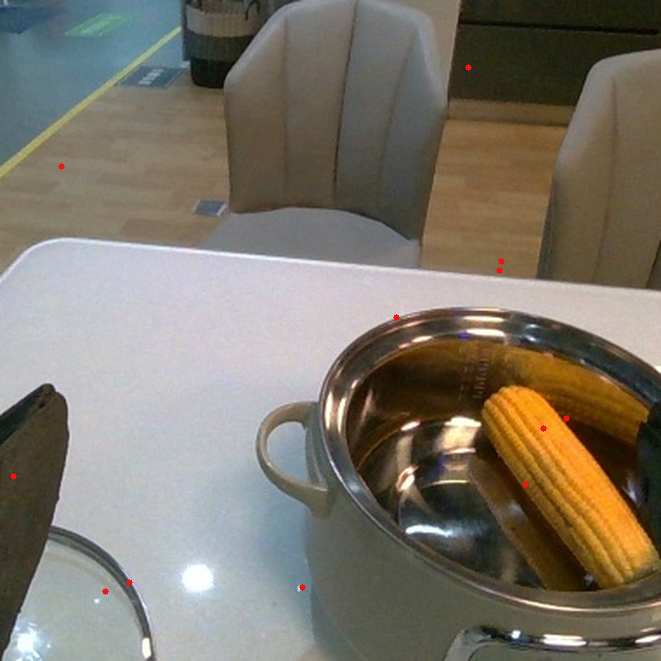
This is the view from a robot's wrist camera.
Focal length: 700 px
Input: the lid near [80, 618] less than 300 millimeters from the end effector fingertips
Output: no
